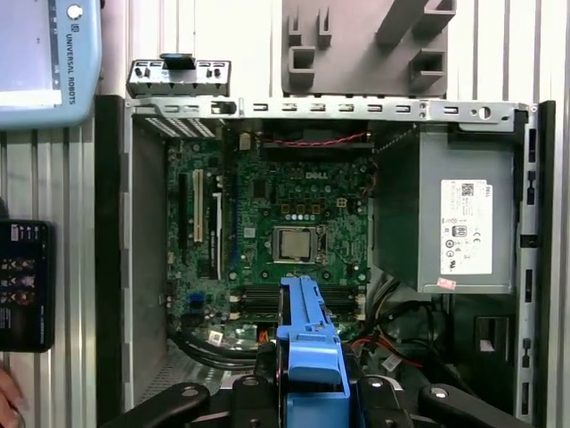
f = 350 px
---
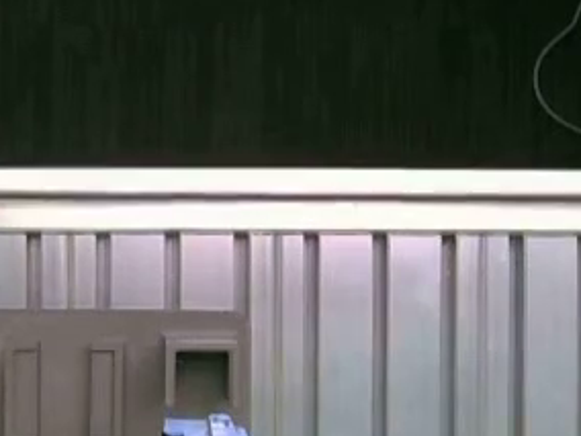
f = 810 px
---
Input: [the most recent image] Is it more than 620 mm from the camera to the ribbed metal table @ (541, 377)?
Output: No
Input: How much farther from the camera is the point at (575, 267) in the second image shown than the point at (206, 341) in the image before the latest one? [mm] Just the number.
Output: 133
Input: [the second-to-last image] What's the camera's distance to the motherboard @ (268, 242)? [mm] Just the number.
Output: 425
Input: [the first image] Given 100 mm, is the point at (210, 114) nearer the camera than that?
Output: No
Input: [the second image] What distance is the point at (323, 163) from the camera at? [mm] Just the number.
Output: 1325
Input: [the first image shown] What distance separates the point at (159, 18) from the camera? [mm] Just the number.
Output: 436
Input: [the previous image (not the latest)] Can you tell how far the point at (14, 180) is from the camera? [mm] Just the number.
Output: 442
